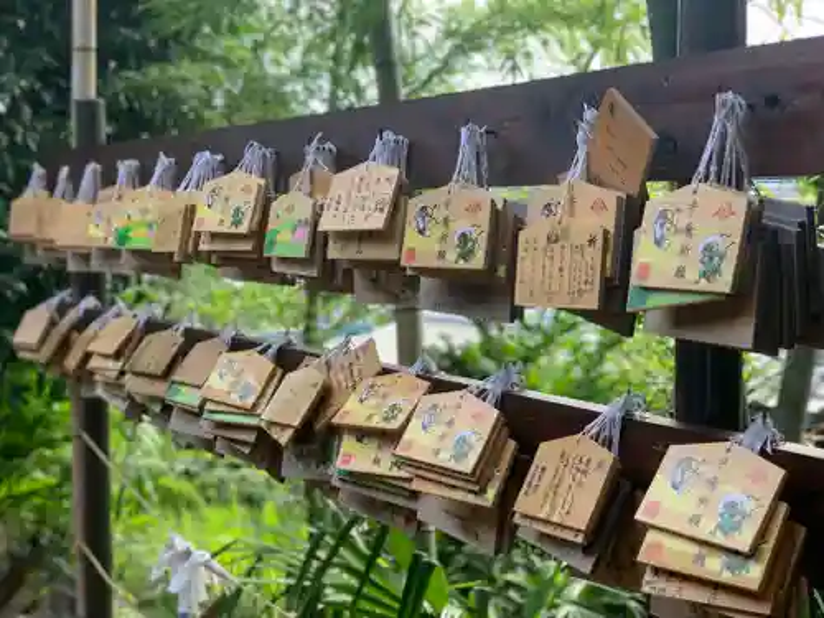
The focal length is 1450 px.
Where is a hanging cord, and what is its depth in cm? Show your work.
Pixel: (725, 145)
Endpoints: (721, 185), (732, 93)
Span in pixels = sqrt((732 - 721)^2 + (185 - 93)^2) = 93 px
Real span: about 8.4 cm
Distance = focal length * real span / span in pixels = 1450 * 8.4 / 93 = 131.0 cm
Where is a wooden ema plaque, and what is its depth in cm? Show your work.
Pixel: (712, 495)
Endpoints: (646, 495), (777, 495)
Span in pixels = 777 - 646 = 131 px
Real span: about 11.7 cm
Distance = focal length * real span / span in pixels = 1450 * 11.7 / 131 = 129.5 cm
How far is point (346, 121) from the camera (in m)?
1.780
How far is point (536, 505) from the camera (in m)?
1.442
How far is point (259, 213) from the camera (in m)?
1.818
